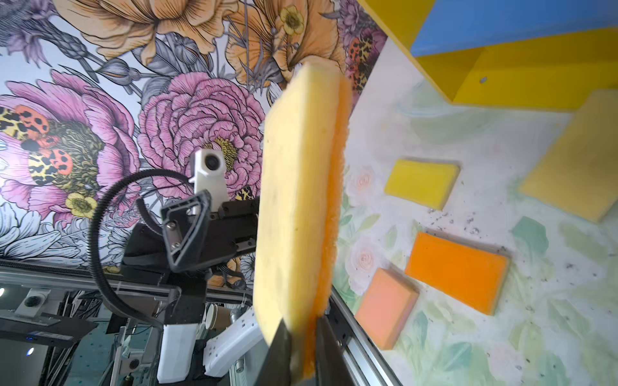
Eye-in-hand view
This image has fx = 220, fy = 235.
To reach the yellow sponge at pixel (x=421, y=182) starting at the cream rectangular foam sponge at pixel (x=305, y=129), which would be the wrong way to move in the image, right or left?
Left.
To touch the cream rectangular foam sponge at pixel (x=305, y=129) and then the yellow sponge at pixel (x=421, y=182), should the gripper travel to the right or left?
Right.
